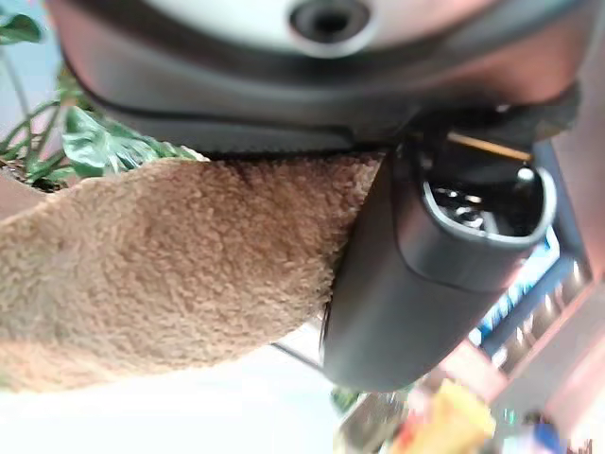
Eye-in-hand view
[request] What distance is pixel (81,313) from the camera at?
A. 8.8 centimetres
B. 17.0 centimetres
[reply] A. 8.8 centimetres
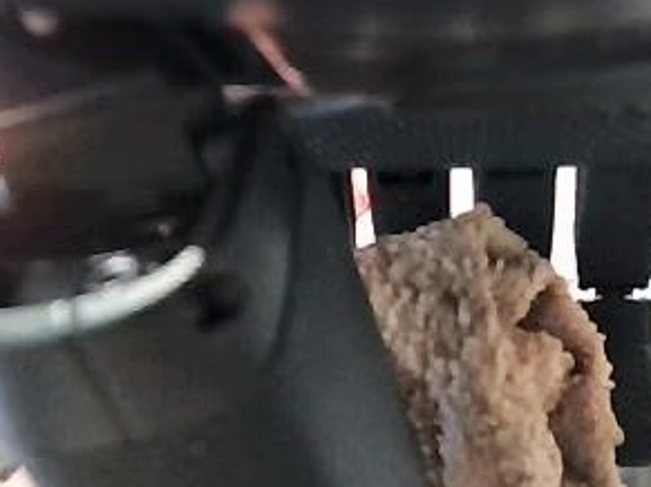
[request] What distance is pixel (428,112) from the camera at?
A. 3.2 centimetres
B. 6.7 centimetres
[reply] B. 6.7 centimetres
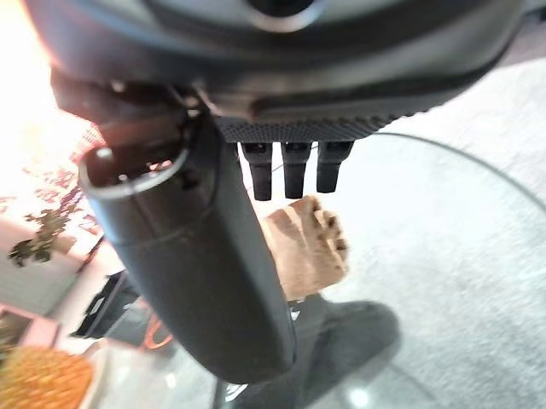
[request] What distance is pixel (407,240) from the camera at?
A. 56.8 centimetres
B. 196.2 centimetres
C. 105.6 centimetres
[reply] A. 56.8 centimetres
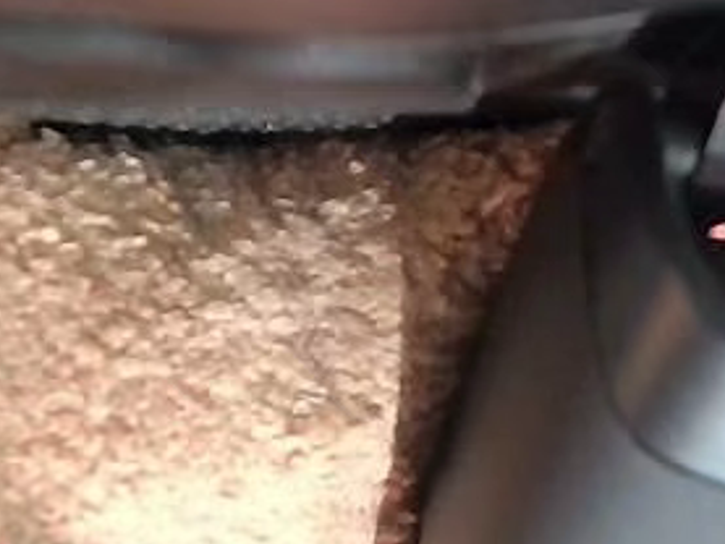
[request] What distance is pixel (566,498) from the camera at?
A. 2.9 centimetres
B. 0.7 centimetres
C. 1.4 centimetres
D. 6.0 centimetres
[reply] D. 6.0 centimetres
